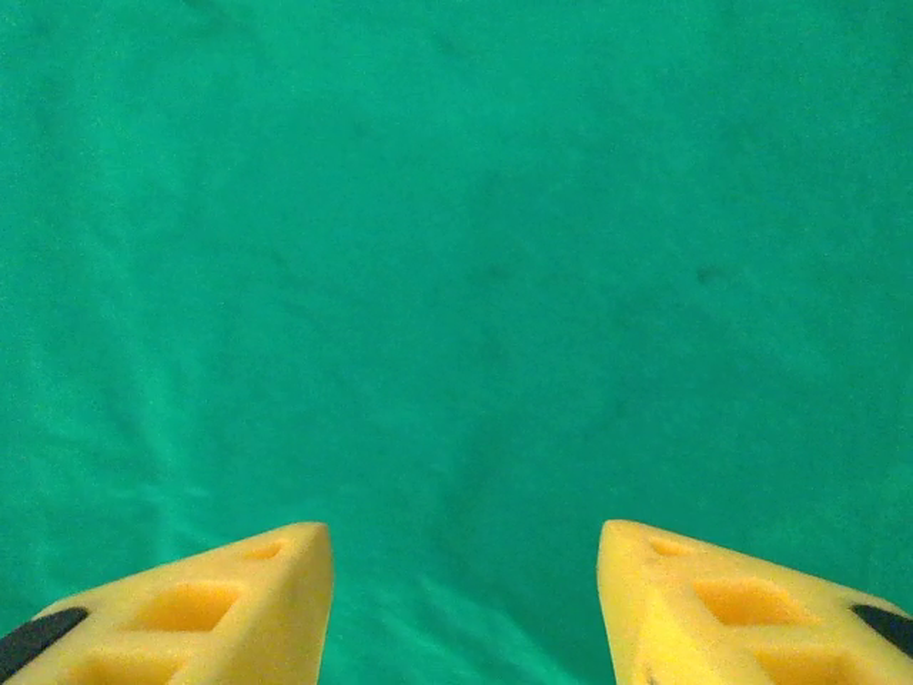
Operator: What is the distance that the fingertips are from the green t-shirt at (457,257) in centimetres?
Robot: about 15.3 cm
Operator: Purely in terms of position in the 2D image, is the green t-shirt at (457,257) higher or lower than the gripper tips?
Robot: higher
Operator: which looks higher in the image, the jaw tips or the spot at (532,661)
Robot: the jaw tips
